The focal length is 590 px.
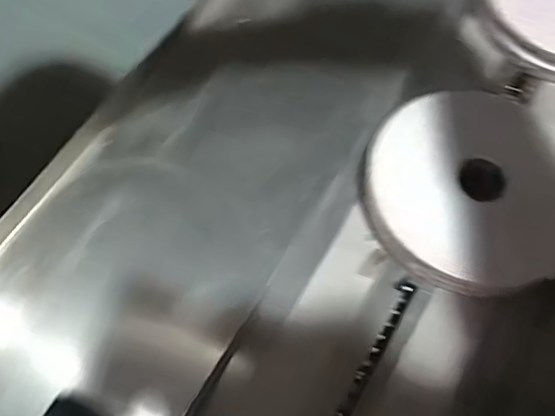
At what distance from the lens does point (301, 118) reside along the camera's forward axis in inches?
21.08

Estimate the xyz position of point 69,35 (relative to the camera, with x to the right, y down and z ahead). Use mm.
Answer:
(-315, -262, 857)

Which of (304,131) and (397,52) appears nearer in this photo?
(304,131)

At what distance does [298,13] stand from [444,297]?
0.31 m

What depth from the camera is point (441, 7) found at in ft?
2.00

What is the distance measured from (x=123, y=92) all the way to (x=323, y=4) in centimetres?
22.5

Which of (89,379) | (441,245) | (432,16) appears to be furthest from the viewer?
(432,16)

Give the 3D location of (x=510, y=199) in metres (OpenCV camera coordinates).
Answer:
(0.193, -0.008, 0.513)

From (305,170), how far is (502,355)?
0.741 ft

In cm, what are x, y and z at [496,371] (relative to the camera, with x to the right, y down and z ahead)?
(18.0, 13.6, 51.9)

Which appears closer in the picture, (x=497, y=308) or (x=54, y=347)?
(x=54, y=347)

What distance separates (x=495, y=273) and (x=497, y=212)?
0.06m

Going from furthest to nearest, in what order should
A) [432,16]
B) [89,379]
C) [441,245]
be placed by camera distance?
[432,16], [441,245], [89,379]

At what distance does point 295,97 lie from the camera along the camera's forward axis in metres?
0.54

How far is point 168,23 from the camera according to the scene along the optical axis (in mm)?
867

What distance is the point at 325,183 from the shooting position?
52.3 cm

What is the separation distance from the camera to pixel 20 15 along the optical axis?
842mm

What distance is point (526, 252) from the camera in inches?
19.63

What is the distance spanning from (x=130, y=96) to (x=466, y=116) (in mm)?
308

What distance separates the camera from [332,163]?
0.53 metres

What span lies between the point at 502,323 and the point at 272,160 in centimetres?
24.1

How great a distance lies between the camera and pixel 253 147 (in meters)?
0.53

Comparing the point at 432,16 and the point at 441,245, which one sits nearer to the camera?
the point at 441,245
